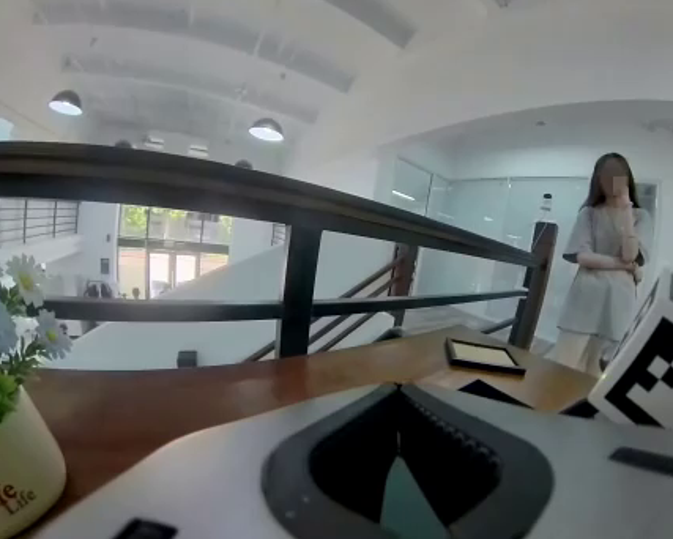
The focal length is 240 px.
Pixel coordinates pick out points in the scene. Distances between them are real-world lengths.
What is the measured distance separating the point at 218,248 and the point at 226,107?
375.8 cm

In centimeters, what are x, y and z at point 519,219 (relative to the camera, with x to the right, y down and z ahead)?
(279.2, -80.1, 294.9)

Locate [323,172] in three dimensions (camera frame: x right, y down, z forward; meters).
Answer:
(-0.307, -1.996, 4.788)

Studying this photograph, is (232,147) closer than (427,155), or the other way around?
(427,155)

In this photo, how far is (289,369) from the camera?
1.190ft

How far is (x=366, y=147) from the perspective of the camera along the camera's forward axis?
10.560 ft

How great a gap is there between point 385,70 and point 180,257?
680.1 centimetres

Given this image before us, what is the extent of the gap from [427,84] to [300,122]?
11.927ft

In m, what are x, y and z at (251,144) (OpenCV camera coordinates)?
(-2.376, -3.300, 6.012)

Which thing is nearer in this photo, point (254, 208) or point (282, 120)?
point (254, 208)

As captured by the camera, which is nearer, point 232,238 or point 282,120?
point 282,120

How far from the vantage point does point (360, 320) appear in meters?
2.431

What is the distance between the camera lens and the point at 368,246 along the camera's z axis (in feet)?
7.979

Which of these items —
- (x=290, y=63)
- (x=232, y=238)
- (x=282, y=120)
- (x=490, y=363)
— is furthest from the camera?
(x=232, y=238)

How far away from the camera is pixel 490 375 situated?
354 millimetres

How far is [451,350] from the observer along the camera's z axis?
430 mm

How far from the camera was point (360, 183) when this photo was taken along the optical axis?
372.0 cm

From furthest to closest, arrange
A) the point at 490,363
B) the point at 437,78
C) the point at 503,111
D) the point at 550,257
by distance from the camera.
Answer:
the point at 437,78, the point at 503,111, the point at 550,257, the point at 490,363

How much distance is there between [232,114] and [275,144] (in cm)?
140.0

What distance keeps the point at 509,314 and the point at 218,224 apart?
7.437 m

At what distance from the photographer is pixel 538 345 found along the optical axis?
94.90 inches

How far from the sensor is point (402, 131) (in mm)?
2553

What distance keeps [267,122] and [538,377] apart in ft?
13.478
